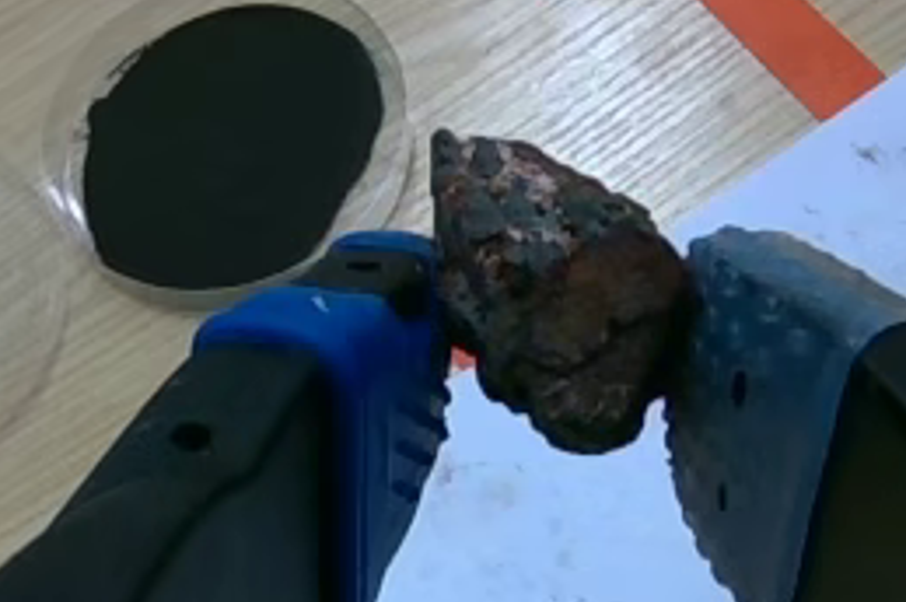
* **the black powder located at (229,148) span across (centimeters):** 7.0
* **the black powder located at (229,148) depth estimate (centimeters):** 32.7
